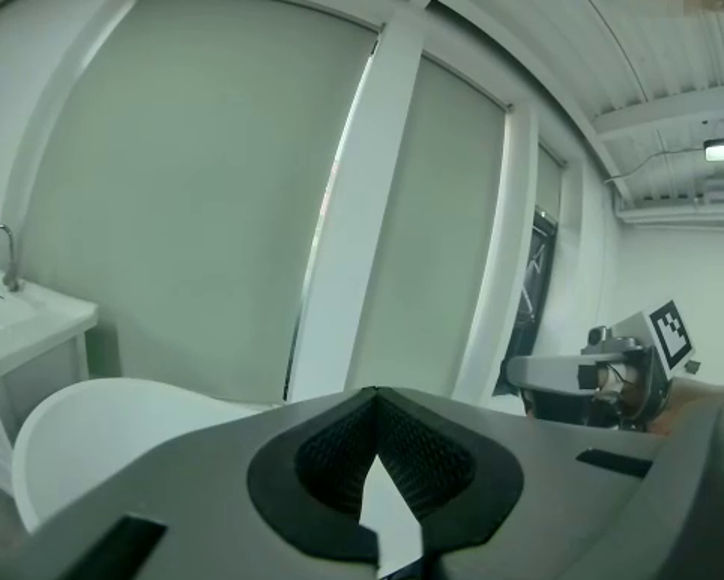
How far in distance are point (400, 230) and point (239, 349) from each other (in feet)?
3.10

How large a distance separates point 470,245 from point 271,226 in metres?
1.11

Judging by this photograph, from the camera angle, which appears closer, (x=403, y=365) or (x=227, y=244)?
(x=227, y=244)

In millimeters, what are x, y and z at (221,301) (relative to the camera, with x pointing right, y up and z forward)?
(-593, -51, 883)

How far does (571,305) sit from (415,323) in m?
1.44

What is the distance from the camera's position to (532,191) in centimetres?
114.7

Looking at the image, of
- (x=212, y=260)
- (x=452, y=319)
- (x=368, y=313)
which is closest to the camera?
(x=212, y=260)

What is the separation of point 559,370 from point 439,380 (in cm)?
135.0

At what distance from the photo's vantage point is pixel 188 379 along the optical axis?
86.5 cm

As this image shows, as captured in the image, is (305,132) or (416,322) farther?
(416,322)

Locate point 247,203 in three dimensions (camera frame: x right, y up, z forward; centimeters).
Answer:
(-48.4, 35.8, 86.4)

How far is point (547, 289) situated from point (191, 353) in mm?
2520

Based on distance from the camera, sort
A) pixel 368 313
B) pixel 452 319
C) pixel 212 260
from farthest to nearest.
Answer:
pixel 452 319
pixel 368 313
pixel 212 260

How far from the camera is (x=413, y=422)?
0.265 feet

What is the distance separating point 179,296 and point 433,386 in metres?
1.43

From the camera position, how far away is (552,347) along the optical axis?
1.53m

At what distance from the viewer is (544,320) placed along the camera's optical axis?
1634 mm

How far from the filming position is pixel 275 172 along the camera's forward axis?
0.88 m

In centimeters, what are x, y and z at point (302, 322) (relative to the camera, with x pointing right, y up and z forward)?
(-24.0, -13.1, 90.5)

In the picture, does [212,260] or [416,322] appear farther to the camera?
[416,322]

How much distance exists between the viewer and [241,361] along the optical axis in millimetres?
939

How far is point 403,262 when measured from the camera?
1142mm

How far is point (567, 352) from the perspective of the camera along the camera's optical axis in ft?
4.94
